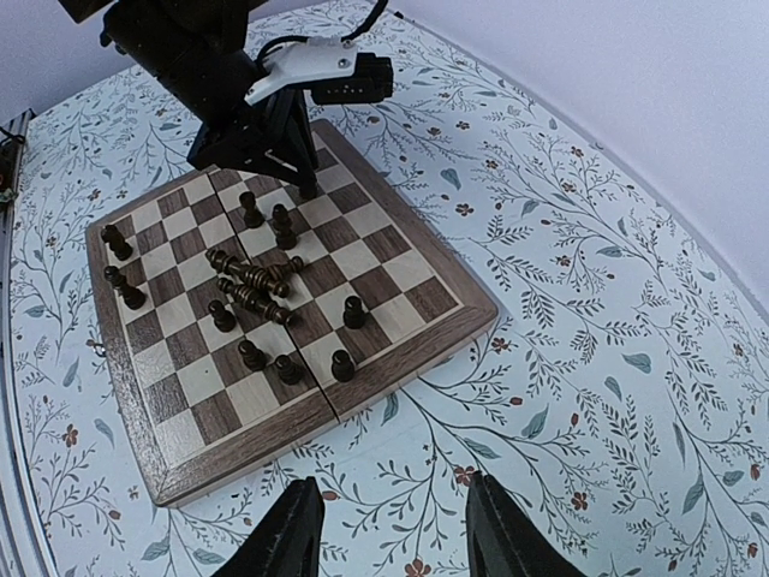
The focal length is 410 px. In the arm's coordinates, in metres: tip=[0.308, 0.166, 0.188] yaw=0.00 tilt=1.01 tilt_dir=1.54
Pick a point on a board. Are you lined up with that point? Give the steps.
Board: at (204, 417)
Spot straight below the gripper: (379, 510)
Offset right in the picture ≈ -0.119 m
Offset up in the picture ≈ 0.056 m
Picture right, in the arm's axes = (cos(yaw), sin(yaw)) = (cos(0.00), sin(0.00)) = (1.000, 0.000)
Picture up, in the arm's axes = (-sin(yaw), cos(yaw)) = (0.000, 1.000)
Move = offset right × picture right + offset up × picture up = -0.119 × (1.000, 0.000) + 0.056 × (0.000, 1.000) = (-0.119, 0.056) m
Goal = tip + move = (0.308, 0.166) + (-0.119, 0.056) = (0.189, 0.222) m
Length of the move = √((-0.119)² + 0.056²) = 0.132 m
Lined up (within 0.02 m)? 0.132 ≥ 0.02, so no
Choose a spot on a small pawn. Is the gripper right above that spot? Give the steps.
Small pawn: at (255, 360)
Spot straight below the gripper: (379, 510)
Offset right in the picture ≈ -0.083 m
Offset up in the picture ≈ 0.095 m
Picture right, in the arm's axes = (cos(yaw), sin(yaw)) = (cos(0.00), sin(0.00)) = (1.000, 0.000)
Picture up, in the arm's axes = (-sin(yaw), cos(yaw)) = (0.000, 1.000)
Move = offset right × picture right + offset up × picture up = -0.083 × (1.000, 0.000) + 0.095 × (0.000, 1.000) = (-0.083, 0.095) m
Goal = tip + move = (0.308, 0.166) + (-0.083, 0.095) = (0.225, 0.261) m
Length of the move = √((-0.083)² + 0.095²) = 0.126 m
Lined up (within 0.02 m)? 0.126 ≥ 0.02, so no
